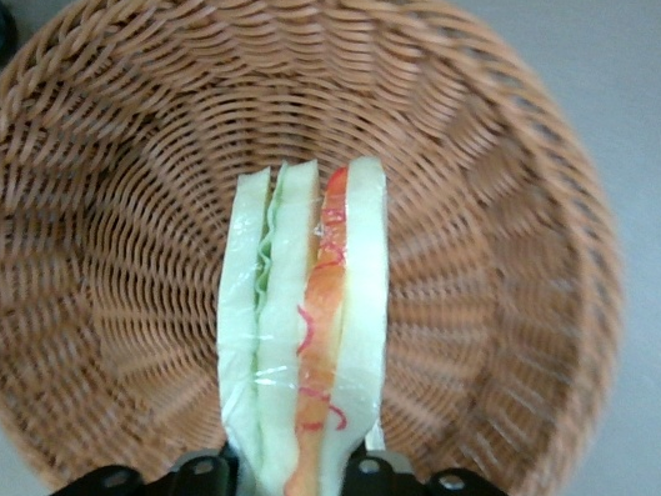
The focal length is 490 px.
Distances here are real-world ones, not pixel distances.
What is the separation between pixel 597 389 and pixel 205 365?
0.189 metres

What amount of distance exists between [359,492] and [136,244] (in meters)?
0.190

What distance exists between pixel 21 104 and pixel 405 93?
15.7cm

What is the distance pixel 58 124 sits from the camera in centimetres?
21.7

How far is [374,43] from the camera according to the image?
189 mm

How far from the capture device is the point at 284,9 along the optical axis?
0.621 ft

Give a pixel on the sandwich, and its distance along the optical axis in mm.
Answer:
(308,305), 131 mm

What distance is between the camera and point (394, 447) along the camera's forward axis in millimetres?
256

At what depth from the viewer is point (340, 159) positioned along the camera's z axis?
22.9 centimetres

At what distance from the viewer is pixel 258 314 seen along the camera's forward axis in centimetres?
13.3

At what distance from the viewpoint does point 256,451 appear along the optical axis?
12.3 cm

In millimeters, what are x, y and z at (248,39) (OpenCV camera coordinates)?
(-34, -87, 207)

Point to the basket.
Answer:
(88, 218)

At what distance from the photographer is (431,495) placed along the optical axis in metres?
0.105

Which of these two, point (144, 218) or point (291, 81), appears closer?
point (291, 81)

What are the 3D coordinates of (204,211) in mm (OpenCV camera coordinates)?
(-63, -18, 243)

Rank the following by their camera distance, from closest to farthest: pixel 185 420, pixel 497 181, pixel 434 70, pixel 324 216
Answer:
pixel 324 216, pixel 434 70, pixel 497 181, pixel 185 420

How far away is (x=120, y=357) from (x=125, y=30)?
0.167 meters
